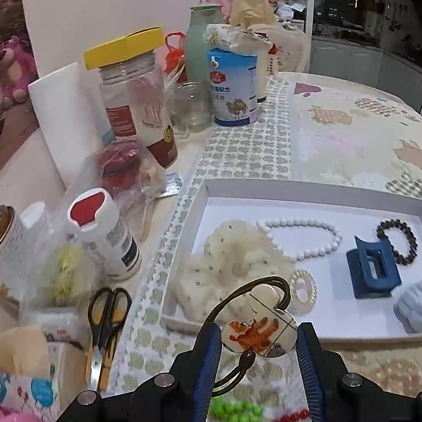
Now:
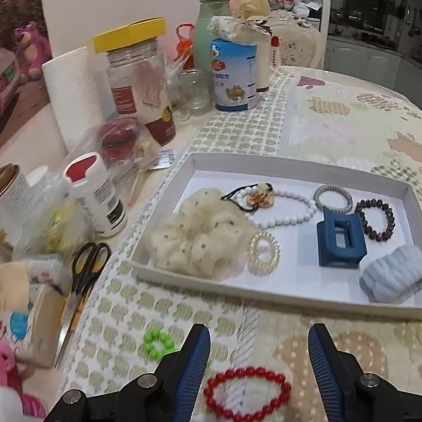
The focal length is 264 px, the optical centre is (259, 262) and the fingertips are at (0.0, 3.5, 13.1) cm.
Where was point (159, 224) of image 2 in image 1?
[184, 267]
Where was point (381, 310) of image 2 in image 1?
[420, 338]
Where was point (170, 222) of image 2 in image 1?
[196, 264]
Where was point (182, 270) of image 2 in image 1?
[219, 318]
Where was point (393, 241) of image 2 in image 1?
[418, 263]
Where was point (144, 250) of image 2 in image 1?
[175, 299]
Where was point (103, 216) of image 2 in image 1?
[117, 259]
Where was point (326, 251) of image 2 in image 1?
[362, 284]
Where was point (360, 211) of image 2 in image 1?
[383, 234]
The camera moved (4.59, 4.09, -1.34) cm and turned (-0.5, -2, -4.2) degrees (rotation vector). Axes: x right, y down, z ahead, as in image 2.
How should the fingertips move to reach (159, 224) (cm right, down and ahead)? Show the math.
Same point in image 1: (184, 267)
Lens distortion: too large to triangulate
Estimated depth ≈ 28.2 cm
Right of the camera ≈ -11.3 cm
Down from the camera ≈ -4.3 cm
Offset = (right, down, depth) − fingertips = (-11.3, -4.3, 28.2) − (0.0, 3.5, 13.1) = (-11.3, -7.8, 15.1) cm
If I closed now, would that point be between the fingertips? no
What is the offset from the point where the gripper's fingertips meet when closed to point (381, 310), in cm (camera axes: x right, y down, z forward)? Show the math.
Same point in image 1: (420, 338)
Lens distortion: too large to triangulate
Estimated depth ≈ 23.6 cm
Right of the camera ≈ 12.0 cm
Down from the camera ≈ 4.7 cm
Offset = (right, down, depth) − fingertips = (12.0, 4.7, 23.6) − (0.0, 3.5, 13.1) = (12.0, 1.2, 10.5) cm
If I closed now, would that point be between the fingertips? no
